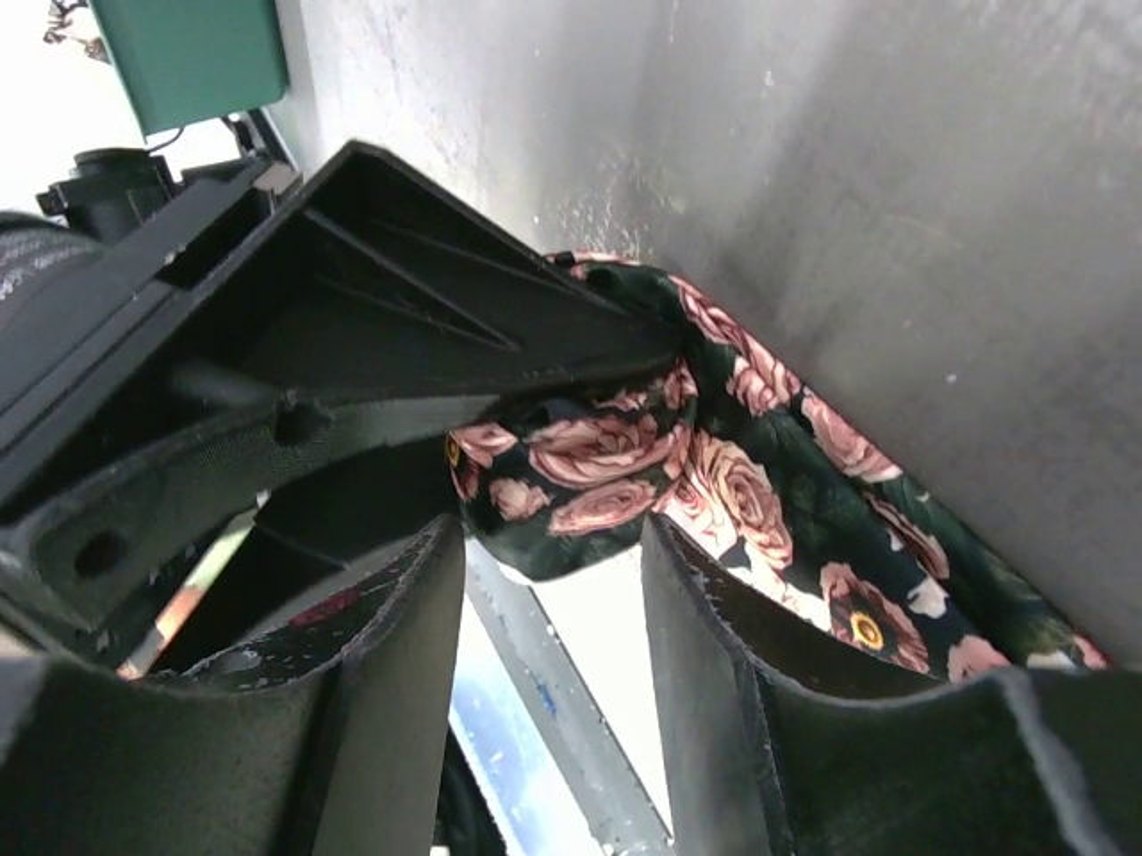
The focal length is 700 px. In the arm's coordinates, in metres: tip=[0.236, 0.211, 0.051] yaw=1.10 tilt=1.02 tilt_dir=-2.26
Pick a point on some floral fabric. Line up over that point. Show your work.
Floral fabric: at (727, 446)
Spot straight below the gripper: (553, 528)
Error right in the image ≈ 0.010 m
Error up in the image ≈ 0.013 m
Image right, in the arm's axes = (cos(yaw), sin(yaw)) = (cos(1.10), sin(1.10)) = (0.454, 0.891)
Image up, in the arm's axes = (-sin(yaw), cos(yaw)) = (-0.891, 0.454)
Move = error right × image right + error up × image up = 0.010 × (0.454, 0.891) + 0.013 × (-0.891, 0.454) = (-0.007, 0.015) m
Target = tip + move = (0.236, 0.211) + (-0.007, 0.015) = (0.229, 0.226) m
Distance to move = √((-0.007)² + 0.015²) = 0.017 m
Lined up before the move (within 0.02 m)? 0.017 < 0.02, so yes
